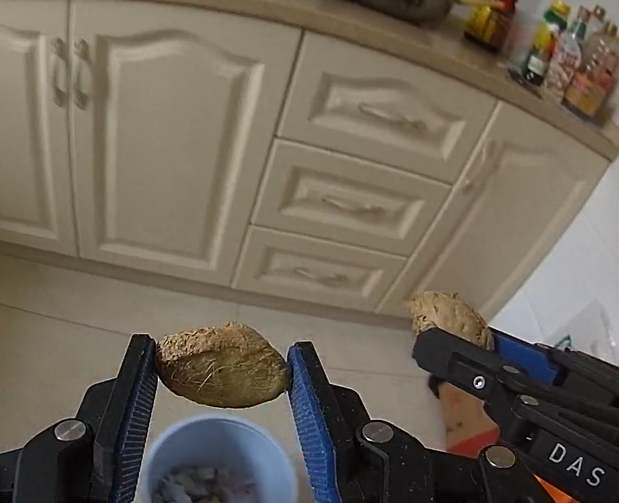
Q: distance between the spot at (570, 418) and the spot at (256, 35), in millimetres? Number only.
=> 740
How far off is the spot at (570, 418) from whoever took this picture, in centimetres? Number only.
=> 14
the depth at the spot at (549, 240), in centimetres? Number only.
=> 104
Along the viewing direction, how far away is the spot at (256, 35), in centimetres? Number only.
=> 69
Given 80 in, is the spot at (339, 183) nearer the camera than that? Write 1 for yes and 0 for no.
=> 1
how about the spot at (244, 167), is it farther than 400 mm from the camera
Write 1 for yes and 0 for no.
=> 1
